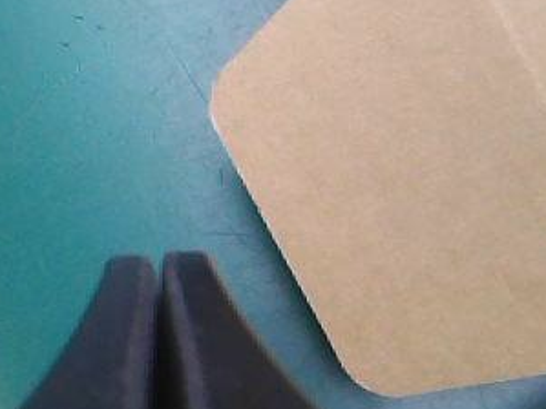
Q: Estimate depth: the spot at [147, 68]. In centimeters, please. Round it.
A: 38
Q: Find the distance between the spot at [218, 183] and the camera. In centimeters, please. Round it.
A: 37
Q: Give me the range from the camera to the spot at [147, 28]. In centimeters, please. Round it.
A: 38
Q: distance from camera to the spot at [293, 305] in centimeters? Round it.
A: 36
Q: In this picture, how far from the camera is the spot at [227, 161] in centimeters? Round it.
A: 37
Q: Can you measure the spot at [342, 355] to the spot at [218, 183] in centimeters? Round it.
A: 8
